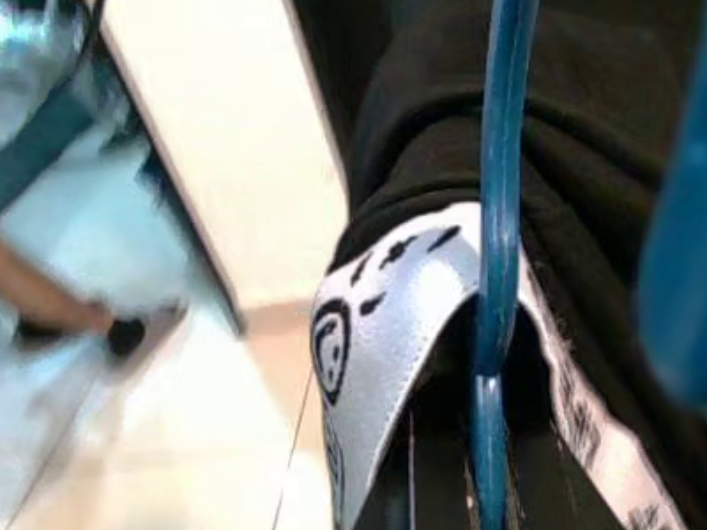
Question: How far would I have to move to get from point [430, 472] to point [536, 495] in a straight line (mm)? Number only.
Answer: 11

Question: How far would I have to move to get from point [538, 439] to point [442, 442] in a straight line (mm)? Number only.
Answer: 11

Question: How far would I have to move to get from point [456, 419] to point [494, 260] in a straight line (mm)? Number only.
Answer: 23

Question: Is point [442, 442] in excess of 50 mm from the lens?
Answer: yes

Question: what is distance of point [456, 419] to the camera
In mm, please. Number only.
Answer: 78

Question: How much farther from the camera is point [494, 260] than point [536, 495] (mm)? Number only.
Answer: 21

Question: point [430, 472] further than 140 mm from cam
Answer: no

